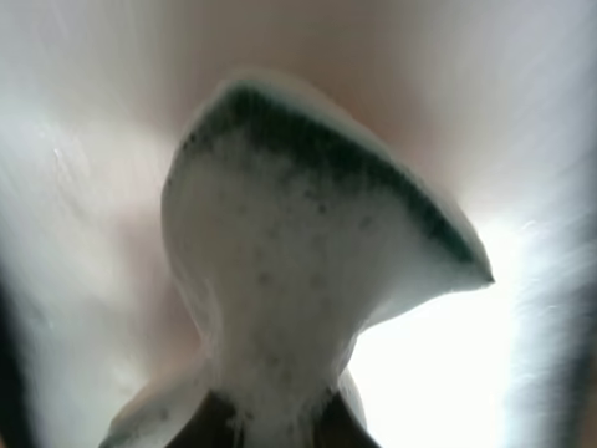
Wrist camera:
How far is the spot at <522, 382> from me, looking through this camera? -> About 15.1 cm.
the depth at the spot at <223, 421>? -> Somewhere near 6.0 cm.
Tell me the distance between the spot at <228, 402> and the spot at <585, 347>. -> The distance is about 13.8 cm.
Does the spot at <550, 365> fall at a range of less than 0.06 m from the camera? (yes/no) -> No.
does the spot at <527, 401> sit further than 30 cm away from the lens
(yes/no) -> No.
